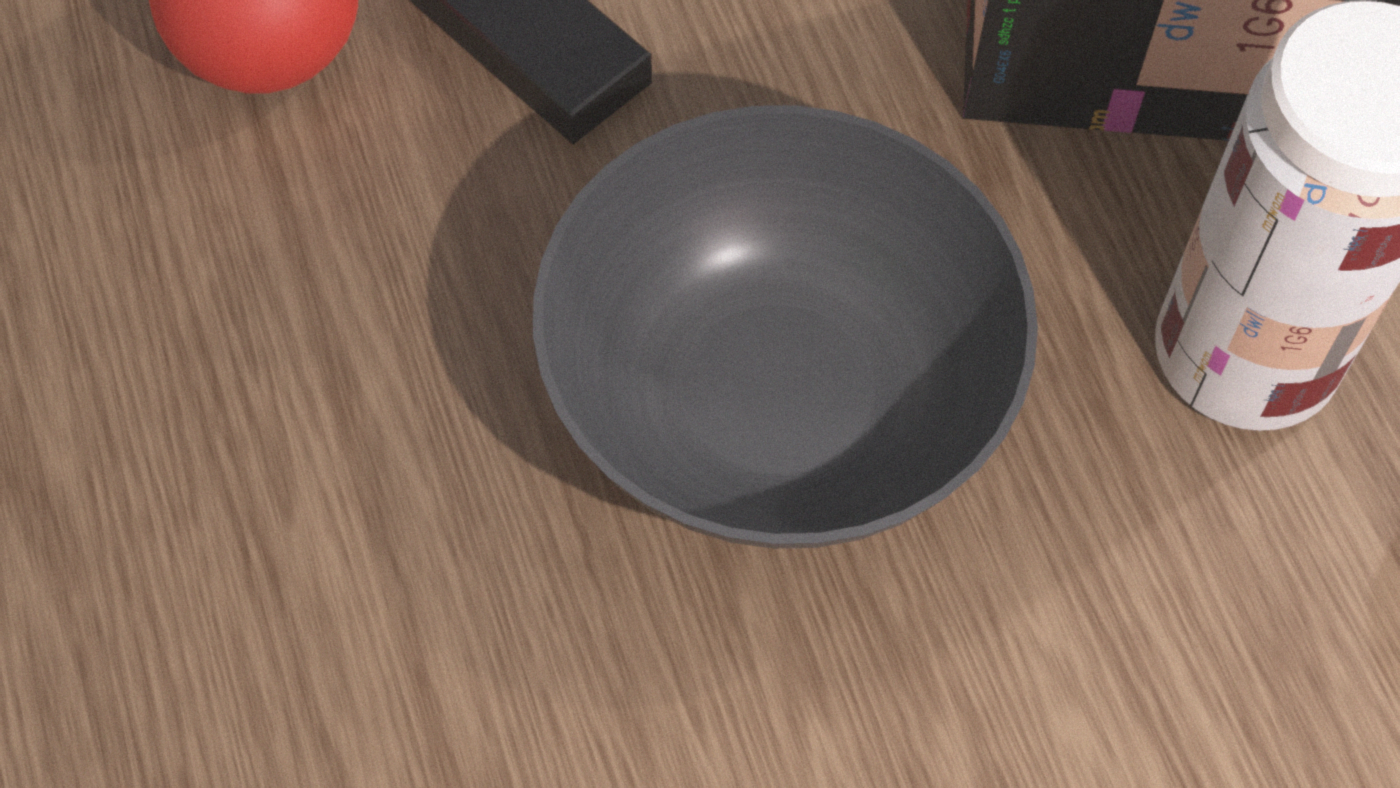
Q: Compute the depth of the bowl at (784,326) in camera coordinates. Roughly is fine.
A: 70 cm
Q: Compute the depth of the surface at (1283,235) in camera coordinates. Roughly is fine.
A: 60 cm
Q: Compute the depth of the surface at (582,351) in camera coordinates. Roughly is fine.
A: 67 cm
Q: Compute the depth of the surface at (328,46) in camera coordinates. Roughly is fine.
A: 72 cm
Q: Compute the depth of the surface at (144,221) in camera coordinates. Roughly is fine.
A: 72 cm
